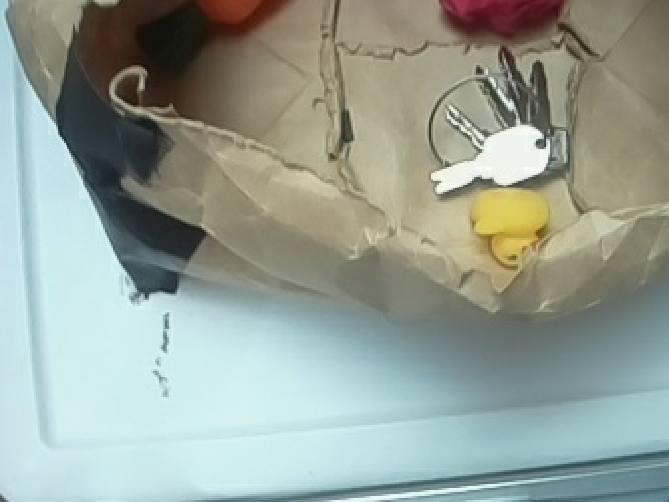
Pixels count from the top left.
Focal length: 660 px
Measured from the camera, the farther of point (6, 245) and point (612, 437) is point (6, 245).
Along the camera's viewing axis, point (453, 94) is 29.3 centimeters out.
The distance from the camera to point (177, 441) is 28.1 centimeters.
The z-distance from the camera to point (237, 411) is 28.0 centimeters.
